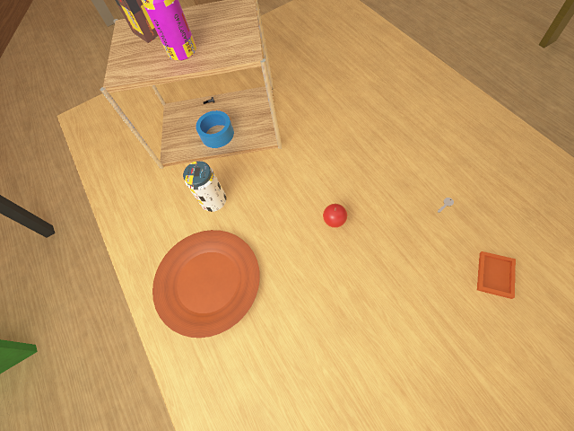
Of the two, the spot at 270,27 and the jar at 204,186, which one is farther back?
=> The spot at 270,27 sits farther back.
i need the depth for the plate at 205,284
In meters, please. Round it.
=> 0.82 meters, roughly.
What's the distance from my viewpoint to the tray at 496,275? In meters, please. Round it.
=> Roughly 0.76 meters.
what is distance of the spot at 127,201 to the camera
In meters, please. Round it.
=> That's 0.96 meters.
